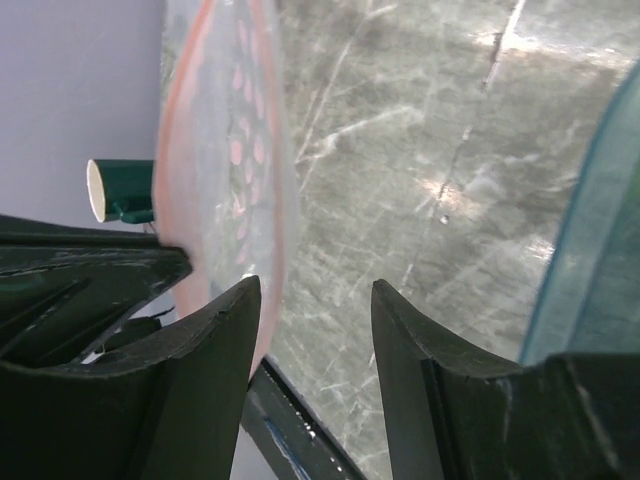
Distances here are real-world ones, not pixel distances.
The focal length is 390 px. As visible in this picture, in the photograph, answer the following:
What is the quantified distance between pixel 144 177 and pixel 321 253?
1.034 feet

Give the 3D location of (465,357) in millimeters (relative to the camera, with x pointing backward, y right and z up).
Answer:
(-75, 27, -23)

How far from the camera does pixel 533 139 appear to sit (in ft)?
0.69

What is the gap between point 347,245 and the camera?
0.33 metres

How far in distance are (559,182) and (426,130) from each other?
8.9 cm

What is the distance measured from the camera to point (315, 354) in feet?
1.28

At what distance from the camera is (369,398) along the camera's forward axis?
0.34 meters

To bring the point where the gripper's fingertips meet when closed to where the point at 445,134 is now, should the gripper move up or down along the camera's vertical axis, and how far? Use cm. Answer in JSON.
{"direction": "up", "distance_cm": 8.4}

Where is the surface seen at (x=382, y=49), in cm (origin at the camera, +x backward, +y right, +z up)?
(-27.4, 3.8, 13.2)

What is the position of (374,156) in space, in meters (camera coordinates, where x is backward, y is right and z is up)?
(-0.295, 0.035, 0.061)

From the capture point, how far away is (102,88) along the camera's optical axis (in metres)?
0.57

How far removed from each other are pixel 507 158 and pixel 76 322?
0.22m

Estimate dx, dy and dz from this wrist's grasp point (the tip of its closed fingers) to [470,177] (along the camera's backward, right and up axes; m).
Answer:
(-0.090, 0.093, 0.055)

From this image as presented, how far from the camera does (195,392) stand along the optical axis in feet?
0.26

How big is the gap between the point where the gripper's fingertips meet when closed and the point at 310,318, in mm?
247

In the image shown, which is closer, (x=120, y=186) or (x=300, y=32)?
(x=300, y=32)

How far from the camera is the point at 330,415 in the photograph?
15.27 inches

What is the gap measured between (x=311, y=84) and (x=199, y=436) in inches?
12.05

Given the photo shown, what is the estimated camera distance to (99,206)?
0.51 m

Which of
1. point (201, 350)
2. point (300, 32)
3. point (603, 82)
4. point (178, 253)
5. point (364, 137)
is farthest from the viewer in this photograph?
point (300, 32)

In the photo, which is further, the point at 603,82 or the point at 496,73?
the point at 496,73

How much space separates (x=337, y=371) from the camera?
0.37 m

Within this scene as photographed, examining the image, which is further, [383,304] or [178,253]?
[178,253]

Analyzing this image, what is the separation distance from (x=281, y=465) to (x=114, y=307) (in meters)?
0.40

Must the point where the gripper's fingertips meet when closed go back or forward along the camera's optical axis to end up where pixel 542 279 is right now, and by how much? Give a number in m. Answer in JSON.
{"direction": "forward", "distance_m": 0.070}

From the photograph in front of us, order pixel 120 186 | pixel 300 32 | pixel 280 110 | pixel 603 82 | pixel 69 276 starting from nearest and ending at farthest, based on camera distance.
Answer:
pixel 69 276 < pixel 603 82 < pixel 300 32 < pixel 280 110 < pixel 120 186

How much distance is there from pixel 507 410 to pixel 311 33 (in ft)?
1.12
